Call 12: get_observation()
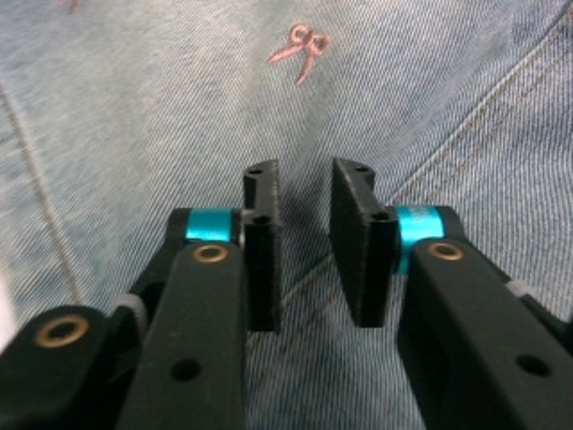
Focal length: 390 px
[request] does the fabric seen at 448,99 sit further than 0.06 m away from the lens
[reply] yes
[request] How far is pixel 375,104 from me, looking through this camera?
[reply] ~0.120 m
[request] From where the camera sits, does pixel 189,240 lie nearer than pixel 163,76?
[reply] yes
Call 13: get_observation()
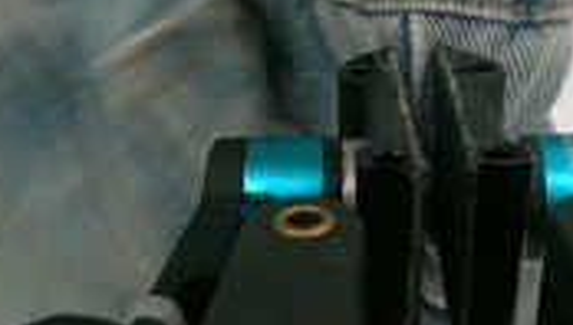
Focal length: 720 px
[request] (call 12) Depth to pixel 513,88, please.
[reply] ~0.125 m
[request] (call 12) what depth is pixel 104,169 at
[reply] ~0.118 m
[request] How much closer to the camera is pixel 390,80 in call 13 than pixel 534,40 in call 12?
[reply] 0.030 m
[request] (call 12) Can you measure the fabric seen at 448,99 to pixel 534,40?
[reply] ~0.040 m
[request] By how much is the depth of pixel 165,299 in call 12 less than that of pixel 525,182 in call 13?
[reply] 0.021 m
